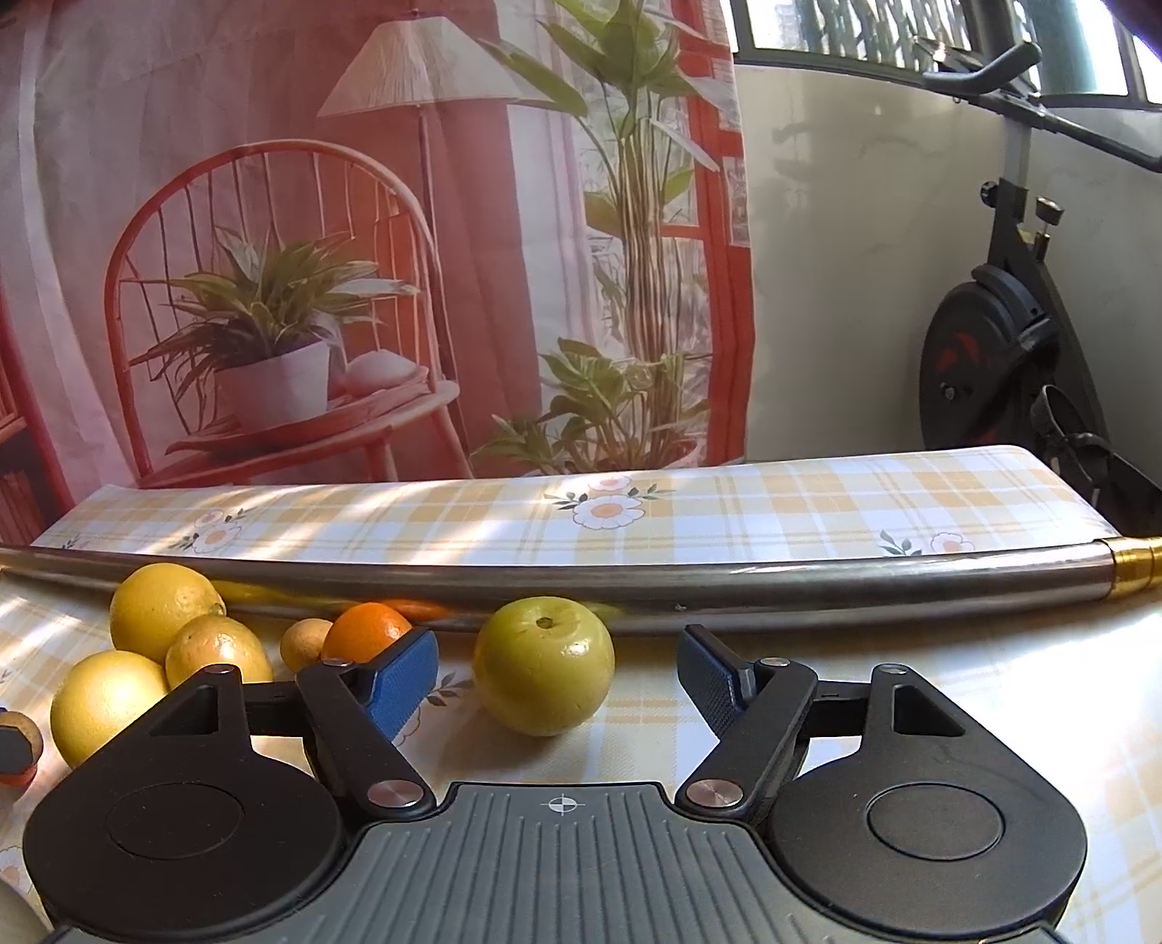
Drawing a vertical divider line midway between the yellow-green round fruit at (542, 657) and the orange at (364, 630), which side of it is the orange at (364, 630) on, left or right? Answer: Left
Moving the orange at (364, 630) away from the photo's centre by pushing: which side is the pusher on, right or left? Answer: Right
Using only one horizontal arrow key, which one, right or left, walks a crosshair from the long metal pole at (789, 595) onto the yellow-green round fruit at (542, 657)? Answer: Left
